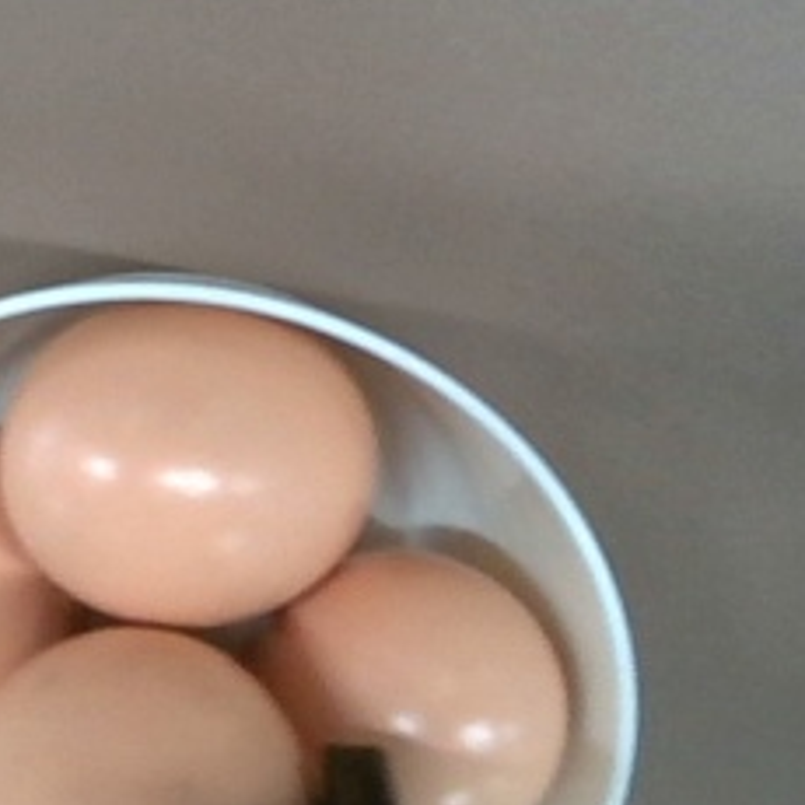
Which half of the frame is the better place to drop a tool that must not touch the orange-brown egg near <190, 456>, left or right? right
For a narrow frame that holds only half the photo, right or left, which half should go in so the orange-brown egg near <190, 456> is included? left
